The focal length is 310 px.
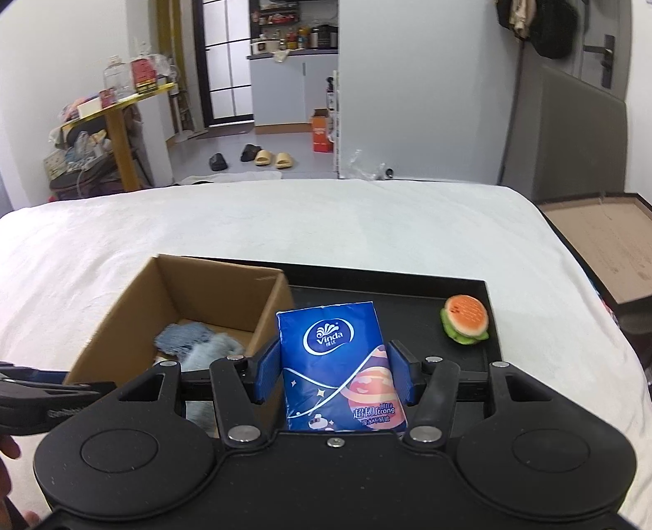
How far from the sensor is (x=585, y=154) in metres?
0.562

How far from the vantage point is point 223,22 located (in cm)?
222.4

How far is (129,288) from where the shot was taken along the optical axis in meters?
0.254

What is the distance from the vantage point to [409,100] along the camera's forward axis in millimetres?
1320

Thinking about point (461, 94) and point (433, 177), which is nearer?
point (461, 94)

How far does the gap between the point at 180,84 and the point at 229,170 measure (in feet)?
5.160

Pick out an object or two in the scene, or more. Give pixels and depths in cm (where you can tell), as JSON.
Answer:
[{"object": "large flat cardboard box", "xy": [609, 254]}, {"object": "blue Vinda tissue pack", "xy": [335, 361], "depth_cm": 11.8}, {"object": "yellow-legged side table", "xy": [116, 121], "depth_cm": 90.8}, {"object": "soft burger toy", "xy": [466, 320], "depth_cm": 29.3}]

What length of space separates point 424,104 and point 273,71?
1.518 m

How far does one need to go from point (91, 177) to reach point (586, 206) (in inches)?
71.52

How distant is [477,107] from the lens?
1.277 metres

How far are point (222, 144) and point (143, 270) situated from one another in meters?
2.473

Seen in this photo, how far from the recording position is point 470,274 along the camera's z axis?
1.329 ft

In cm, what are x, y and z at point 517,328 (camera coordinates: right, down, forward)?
(23.3, 7.7, 31.9)

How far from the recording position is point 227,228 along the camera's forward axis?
52.9 cm

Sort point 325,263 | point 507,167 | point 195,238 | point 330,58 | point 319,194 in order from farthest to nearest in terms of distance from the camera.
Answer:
point 330,58, point 507,167, point 319,194, point 195,238, point 325,263

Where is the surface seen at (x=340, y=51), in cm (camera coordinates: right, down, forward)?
(6.3, -102.5, 122.7)

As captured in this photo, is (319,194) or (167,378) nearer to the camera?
(167,378)

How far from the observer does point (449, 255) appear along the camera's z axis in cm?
44.1
